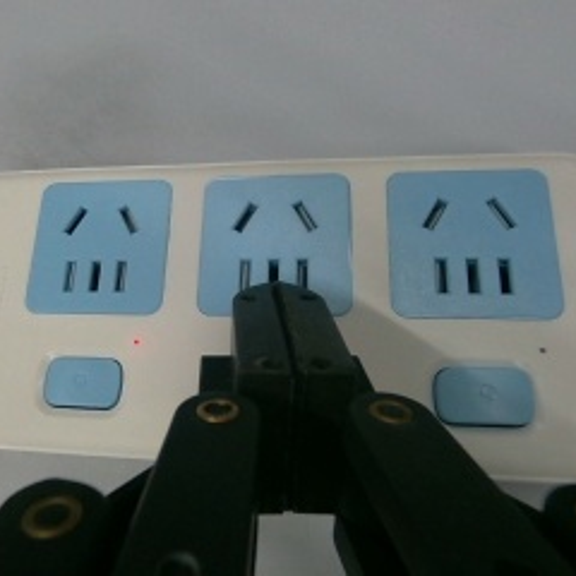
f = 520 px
How wide does the hand have to open to take the blue push button near (483,397)?
Answer: Roughly 1.1 centimetres.
At what distance from the camera does the blue push button near (483,397) appear?
Answer: Roughly 10.1 centimetres.
Along whichever side is longest, how long is the blue push button near (483,397)?
Answer: Roughly 1.8 centimetres.
